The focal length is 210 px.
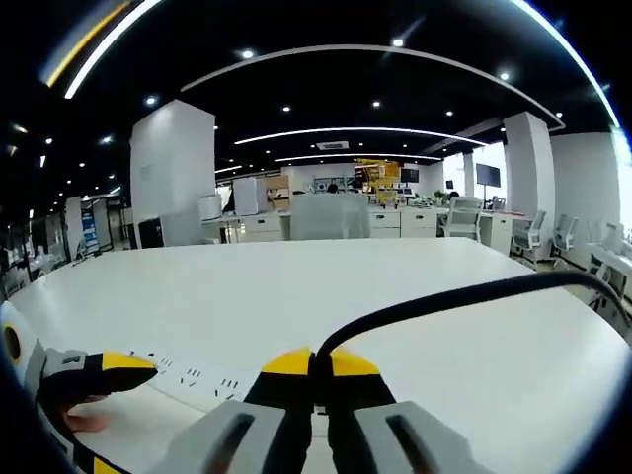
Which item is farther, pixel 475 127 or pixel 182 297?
pixel 475 127

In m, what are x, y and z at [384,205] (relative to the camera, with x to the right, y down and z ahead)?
(0.736, -0.509, 2.241)

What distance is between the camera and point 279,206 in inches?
108.31

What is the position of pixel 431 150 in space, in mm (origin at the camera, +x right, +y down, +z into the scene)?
(3272, -2947, 4971)

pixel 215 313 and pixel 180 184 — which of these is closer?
pixel 215 313

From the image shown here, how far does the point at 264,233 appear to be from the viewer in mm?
2111

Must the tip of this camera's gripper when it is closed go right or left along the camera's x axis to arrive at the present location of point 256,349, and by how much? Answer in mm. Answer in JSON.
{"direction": "left", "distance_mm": 81}

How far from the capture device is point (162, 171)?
1.951m

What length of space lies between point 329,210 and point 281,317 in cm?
97.4

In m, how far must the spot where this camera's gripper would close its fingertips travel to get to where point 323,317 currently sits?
0.143

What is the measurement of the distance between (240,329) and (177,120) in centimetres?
299.0

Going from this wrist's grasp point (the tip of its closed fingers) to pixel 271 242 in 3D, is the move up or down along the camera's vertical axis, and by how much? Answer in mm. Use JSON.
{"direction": "up", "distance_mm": 86}

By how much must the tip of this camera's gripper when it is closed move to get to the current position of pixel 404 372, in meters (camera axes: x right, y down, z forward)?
(0.068, 0.058, 0.031)

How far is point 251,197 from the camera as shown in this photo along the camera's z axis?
2067mm

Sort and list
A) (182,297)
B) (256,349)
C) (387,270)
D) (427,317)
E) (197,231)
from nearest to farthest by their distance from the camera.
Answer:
1. (256,349)
2. (427,317)
3. (182,297)
4. (387,270)
5. (197,231)

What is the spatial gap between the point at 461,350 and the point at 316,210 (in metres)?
1.090

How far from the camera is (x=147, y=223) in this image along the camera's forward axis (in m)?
1.755

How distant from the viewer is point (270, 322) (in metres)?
0.258

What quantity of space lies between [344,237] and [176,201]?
2.221 m

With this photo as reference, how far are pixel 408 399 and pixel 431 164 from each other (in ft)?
21.668

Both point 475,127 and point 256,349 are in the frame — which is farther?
point 475,127

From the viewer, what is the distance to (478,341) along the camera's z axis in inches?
6.79

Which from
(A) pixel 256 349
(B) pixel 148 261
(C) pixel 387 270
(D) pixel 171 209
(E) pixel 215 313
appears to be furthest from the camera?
(D) pixel 171 209

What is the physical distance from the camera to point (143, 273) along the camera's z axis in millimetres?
459

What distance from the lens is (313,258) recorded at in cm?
52.8

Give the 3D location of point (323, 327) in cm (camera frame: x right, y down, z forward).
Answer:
(0.5, 9.4, 24.4)

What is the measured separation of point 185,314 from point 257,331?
0.136 meters
